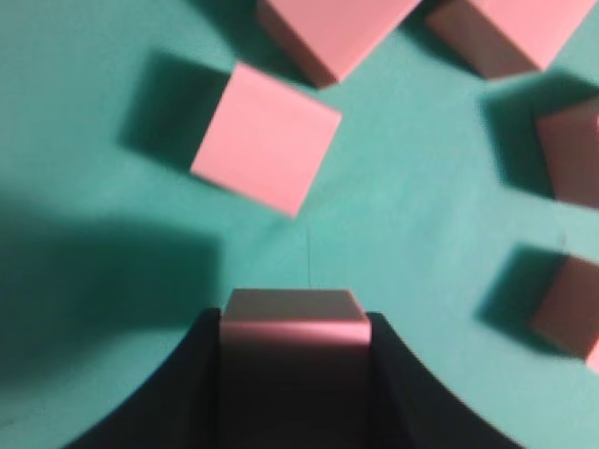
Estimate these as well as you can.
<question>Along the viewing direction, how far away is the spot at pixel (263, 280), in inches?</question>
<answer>6.5</answer>
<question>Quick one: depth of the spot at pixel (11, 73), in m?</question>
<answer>0.142</answer>
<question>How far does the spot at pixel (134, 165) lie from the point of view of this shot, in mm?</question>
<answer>151</answer>
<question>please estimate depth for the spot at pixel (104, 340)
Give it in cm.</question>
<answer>15.9</answer>
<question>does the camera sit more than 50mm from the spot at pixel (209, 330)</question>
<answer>Yes.</answer>
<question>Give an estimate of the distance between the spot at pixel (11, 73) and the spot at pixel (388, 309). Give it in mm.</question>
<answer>137</answer>
